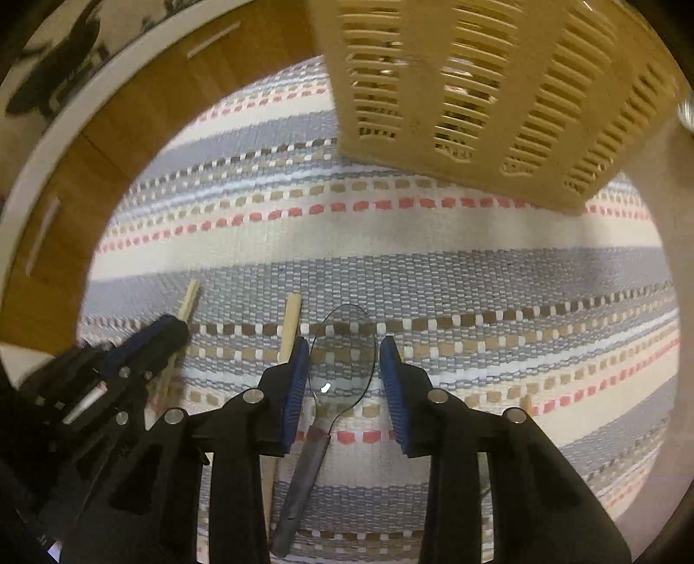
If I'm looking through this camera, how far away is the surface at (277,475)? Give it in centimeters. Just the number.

11.7

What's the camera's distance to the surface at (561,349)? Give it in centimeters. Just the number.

11.6

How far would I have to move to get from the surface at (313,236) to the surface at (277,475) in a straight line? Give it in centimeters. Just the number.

13.9

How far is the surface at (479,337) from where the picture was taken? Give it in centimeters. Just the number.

12.6

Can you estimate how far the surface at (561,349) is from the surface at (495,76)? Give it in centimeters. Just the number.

14.7

